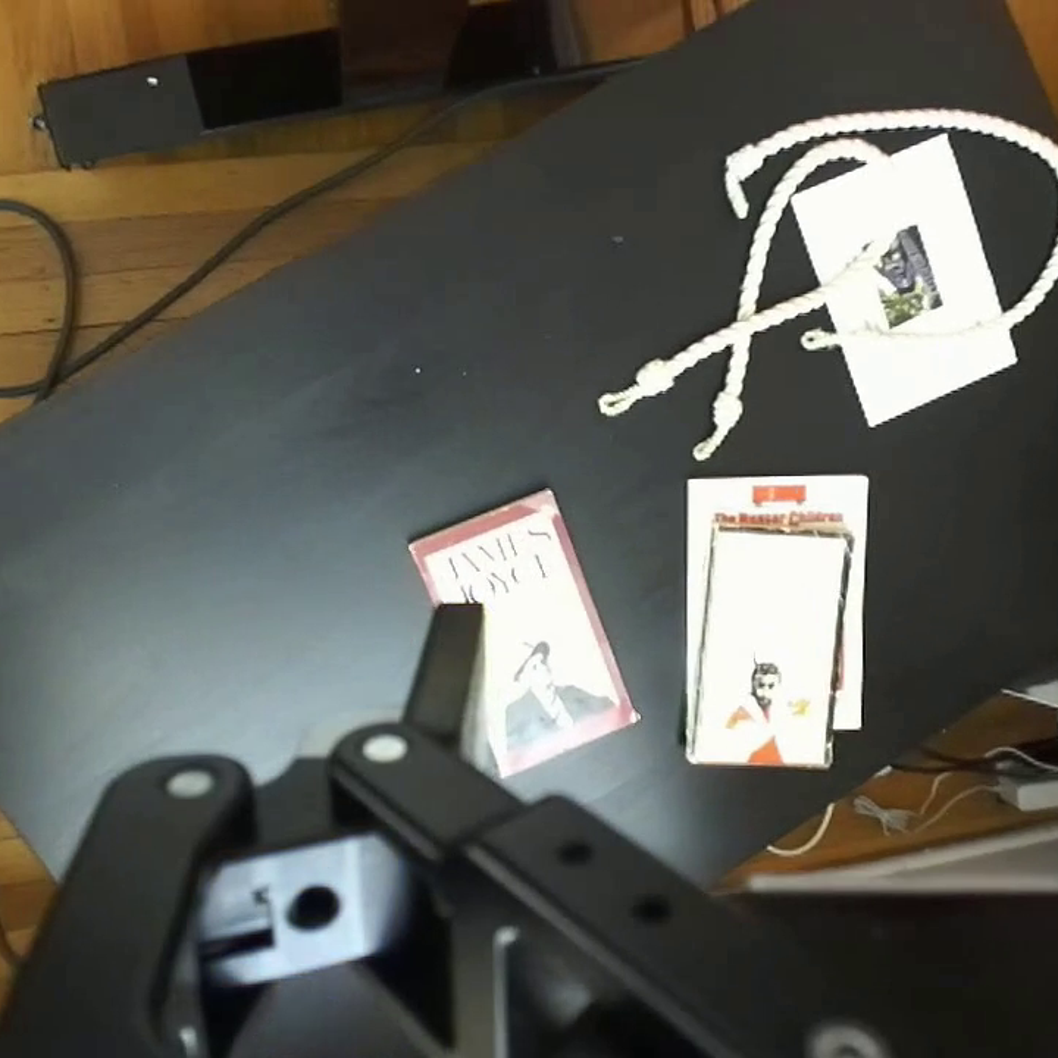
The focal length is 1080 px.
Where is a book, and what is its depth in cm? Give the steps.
Location: (545, 703)
Opposite edges: (471, 519), (560, 752)
Span in pixels = sqrt((560 - 471)^2 + (752 - 519)^2) = 249 px
True span ≈ 18.5 cm
Distance from the camera = focal length * true span / span in pixels = 1080 * 18.5 / 249 = 80.2 cm
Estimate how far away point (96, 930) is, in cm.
8.8
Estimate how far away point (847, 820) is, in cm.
133.9
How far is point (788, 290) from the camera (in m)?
0.781
